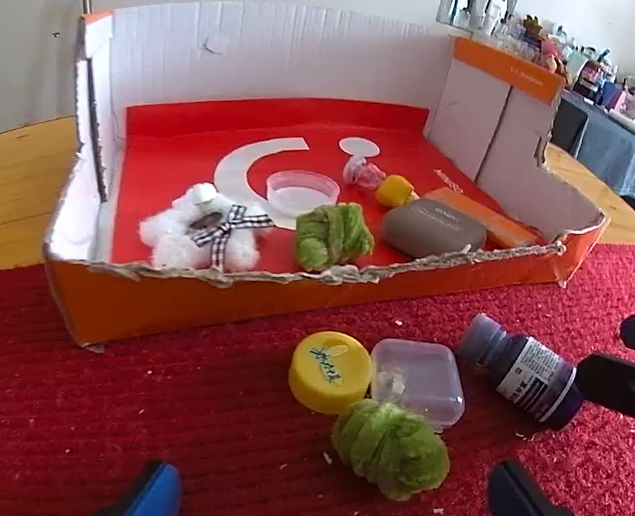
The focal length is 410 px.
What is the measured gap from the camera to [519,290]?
0.214m

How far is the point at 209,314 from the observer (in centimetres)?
14.8

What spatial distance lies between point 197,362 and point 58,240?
6.9 centimetres

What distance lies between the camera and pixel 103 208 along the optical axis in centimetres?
21.5

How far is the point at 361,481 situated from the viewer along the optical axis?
4.63 inches

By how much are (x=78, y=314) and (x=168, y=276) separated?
4.3cm

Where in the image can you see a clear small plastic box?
[417,380]

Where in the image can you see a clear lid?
[303, 190]

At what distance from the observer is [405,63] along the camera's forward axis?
320mm

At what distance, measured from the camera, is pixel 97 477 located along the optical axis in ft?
0.339

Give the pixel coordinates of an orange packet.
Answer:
(493, 218)

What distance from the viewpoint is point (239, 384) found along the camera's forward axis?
14.1cm

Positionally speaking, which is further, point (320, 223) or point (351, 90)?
point (351, 90)

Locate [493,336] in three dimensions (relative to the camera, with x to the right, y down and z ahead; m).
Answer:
(0.070, 0.029, 0.151)

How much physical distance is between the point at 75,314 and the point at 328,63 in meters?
0.267

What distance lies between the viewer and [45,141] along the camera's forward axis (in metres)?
0.302

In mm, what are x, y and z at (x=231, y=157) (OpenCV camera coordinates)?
(-59, -71, 276)

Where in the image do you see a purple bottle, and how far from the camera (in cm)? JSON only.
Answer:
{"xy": [527, 377], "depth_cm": 13.8}

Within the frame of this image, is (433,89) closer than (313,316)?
No

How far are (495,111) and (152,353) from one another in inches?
11.19

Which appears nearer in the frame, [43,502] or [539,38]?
[43,502]

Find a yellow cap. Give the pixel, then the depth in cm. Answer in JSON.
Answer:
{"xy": [331, 370], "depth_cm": 13.8}

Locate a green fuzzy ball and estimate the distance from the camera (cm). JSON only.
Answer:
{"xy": [391, 447], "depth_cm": 10.8}
